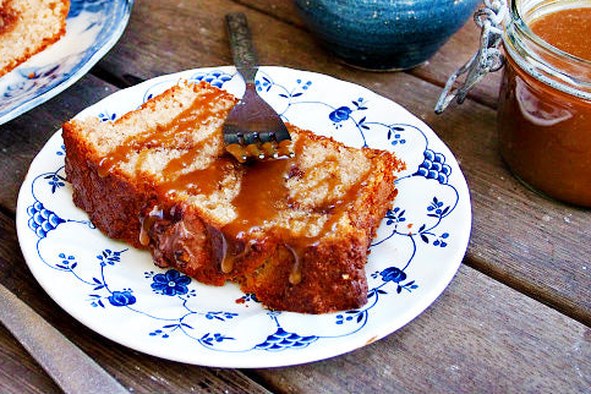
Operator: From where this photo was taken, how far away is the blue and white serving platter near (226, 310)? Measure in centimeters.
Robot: 40.3 cm
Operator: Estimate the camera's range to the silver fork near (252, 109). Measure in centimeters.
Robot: 46.3 cm
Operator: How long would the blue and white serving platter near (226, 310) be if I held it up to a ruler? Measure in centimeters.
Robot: 16.3 cm
